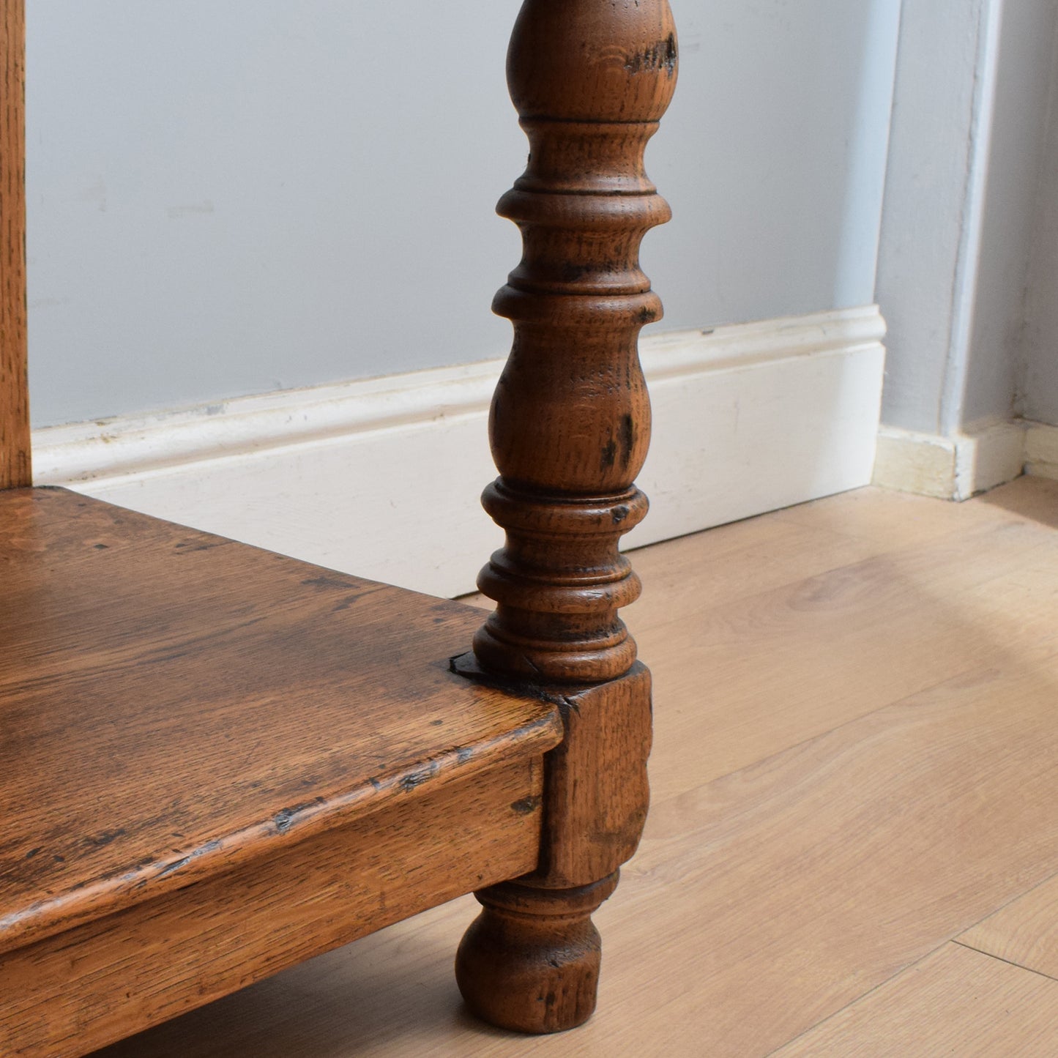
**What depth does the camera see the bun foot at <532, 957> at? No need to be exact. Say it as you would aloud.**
One hundred centimetres

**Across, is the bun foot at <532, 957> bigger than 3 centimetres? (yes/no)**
Yes

